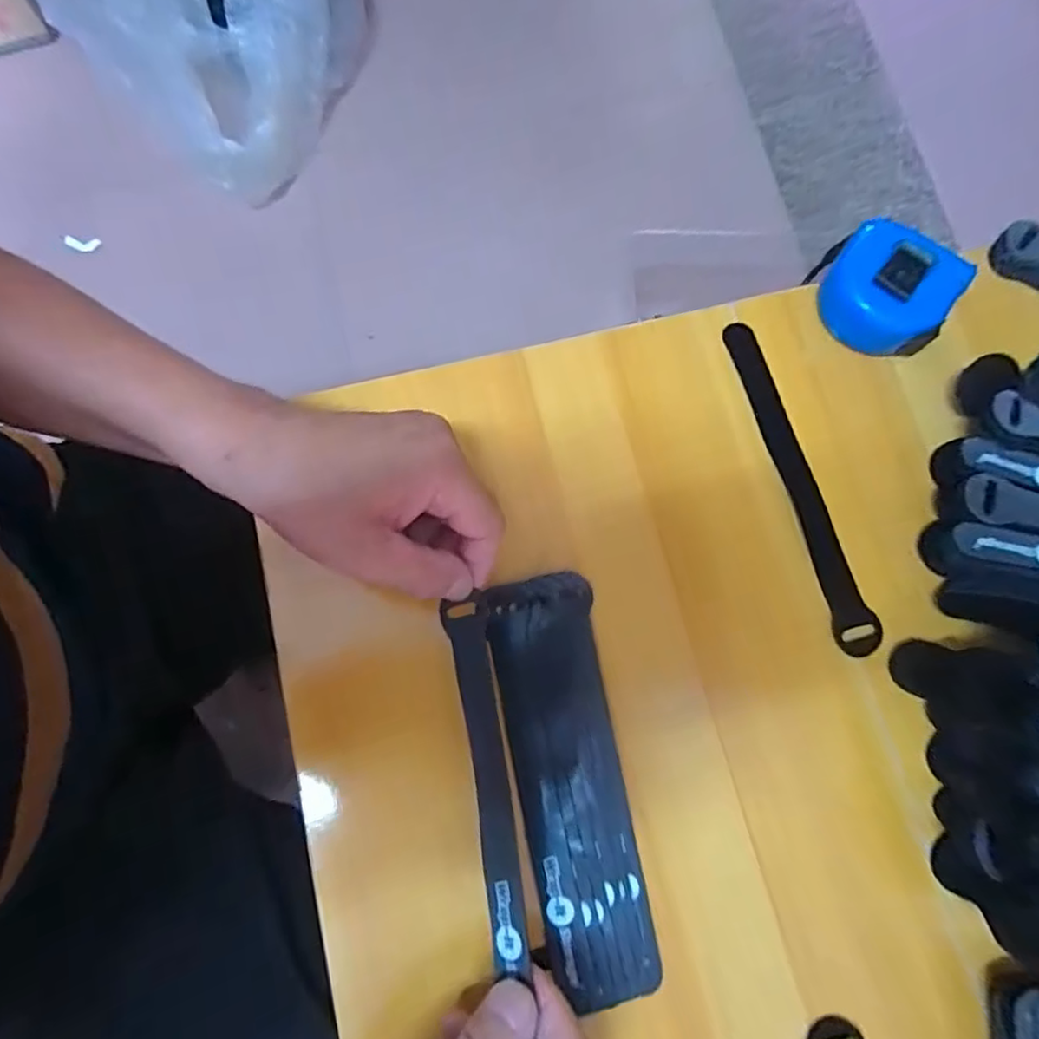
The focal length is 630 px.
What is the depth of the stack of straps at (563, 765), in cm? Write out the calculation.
Edges: (534, 576), (612, 1009)
True size ≈ 22.3 cm
Apparent size = √((612 - 534)² + (1009 - 576)²) = 440 px
Distance = focal length × true size / apparent size = 630 × 22.3 / 440 = 31.9 cm
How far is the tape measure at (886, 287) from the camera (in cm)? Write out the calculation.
Edges: (923, 232), (846, 348)
True size ≈ 8.0 cm
Apparent size = √((923 - 846)² + (348 - 232)²) = 139 px
Distance = focal length × true size / apparent size = 630 × 8.0 / 139 = 36.3 cm
